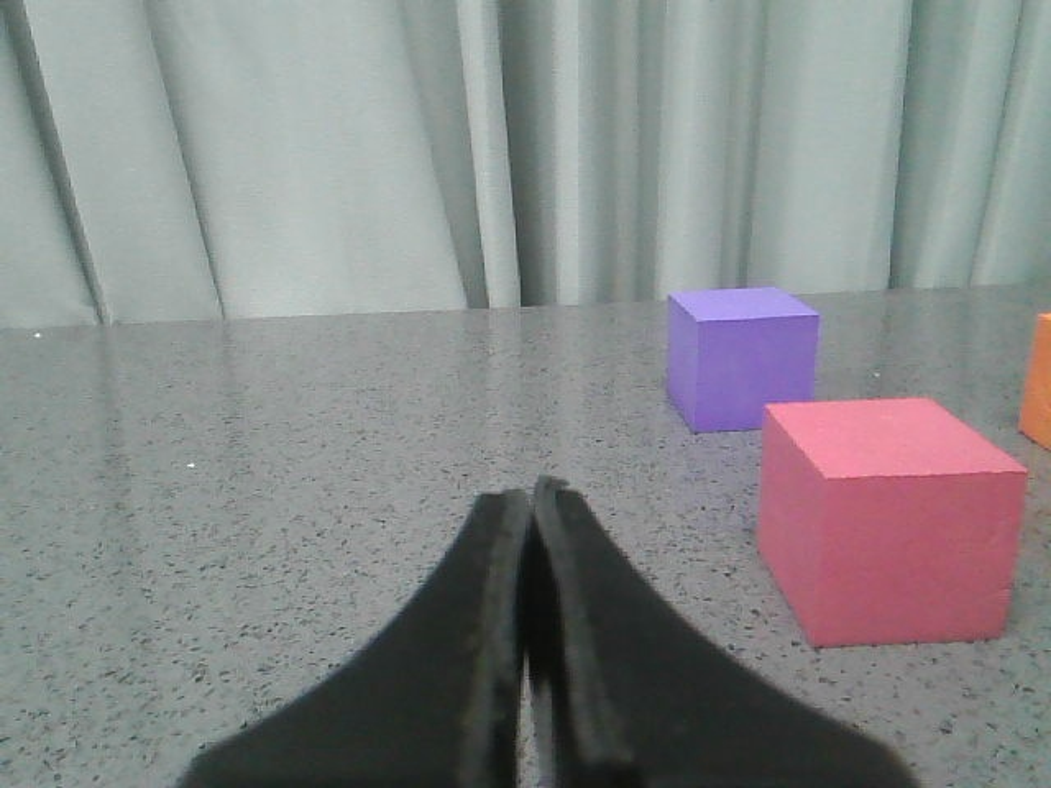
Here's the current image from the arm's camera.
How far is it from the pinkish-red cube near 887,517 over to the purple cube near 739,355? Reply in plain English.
I get 16.6 cm.
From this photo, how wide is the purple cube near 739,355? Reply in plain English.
The purple cube near 739,355: about 7.8 cm.
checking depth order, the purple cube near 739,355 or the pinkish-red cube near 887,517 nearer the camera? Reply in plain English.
The pinkish-red cube is nearer the lens.
